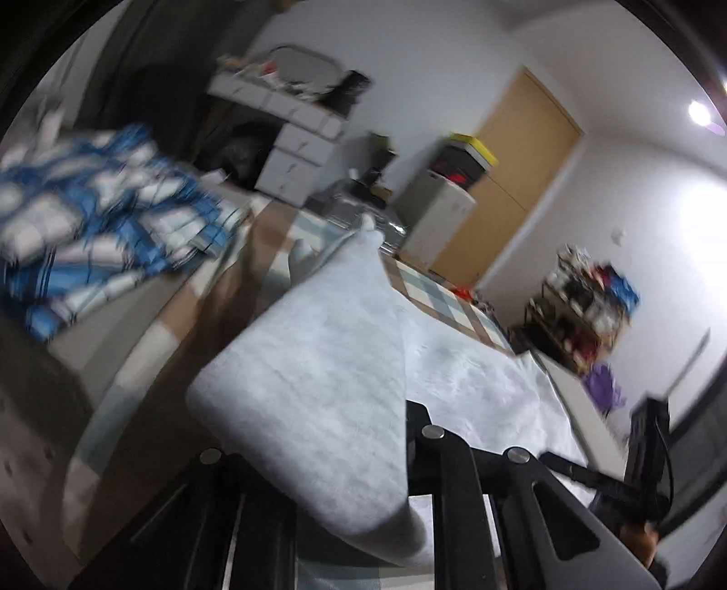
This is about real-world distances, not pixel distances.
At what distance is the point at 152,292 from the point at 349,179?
1.913m

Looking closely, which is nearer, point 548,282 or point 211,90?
point 211,90

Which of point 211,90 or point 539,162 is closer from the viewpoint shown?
point 211,90

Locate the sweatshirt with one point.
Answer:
[313,363]

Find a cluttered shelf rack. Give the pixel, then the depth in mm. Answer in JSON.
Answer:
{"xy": [585, 309], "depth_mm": 1260}

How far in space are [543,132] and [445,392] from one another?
8.805 ft

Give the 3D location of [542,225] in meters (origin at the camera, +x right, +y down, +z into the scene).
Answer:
(1.649, -0.758, 2.119)

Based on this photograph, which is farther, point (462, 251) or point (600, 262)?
point (462, 251)

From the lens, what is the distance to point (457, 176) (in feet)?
5.553

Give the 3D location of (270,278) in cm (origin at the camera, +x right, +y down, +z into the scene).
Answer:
(-11.4, -3.5, 32.8)

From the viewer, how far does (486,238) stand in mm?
2358

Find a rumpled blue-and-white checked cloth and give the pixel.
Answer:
[91, 218]

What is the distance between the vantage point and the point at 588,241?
1.600 meters

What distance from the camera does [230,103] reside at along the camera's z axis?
4.596 ft

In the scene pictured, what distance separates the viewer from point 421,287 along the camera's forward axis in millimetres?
641

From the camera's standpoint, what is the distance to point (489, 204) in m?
2.170

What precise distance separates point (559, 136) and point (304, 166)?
2.314 m

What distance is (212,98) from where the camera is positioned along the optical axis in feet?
4.033

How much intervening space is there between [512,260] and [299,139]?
208.7cm

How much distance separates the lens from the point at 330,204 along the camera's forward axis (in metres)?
1.474
